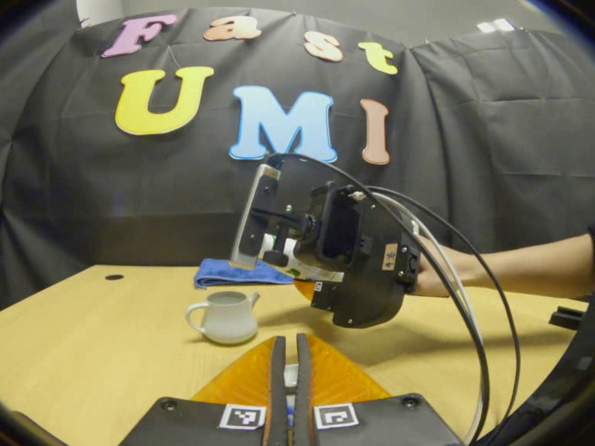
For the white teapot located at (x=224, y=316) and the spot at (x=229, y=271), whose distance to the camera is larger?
the spot at (x=229, y=271)

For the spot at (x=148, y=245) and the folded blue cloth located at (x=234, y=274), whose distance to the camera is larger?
the spot at (x=148, y=245)

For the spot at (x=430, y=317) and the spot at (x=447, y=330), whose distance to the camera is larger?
the spot at (x=430, y=317)

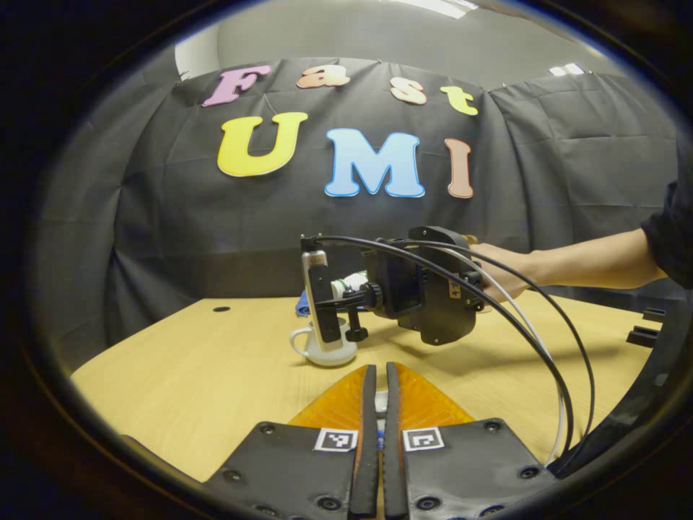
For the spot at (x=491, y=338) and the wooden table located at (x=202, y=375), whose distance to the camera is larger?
the spot at (x=491, y=338)

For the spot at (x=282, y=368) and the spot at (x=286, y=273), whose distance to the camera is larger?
the spot at (x=286, y=273)

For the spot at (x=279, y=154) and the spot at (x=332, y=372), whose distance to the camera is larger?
the spot at (x=279, y=154)

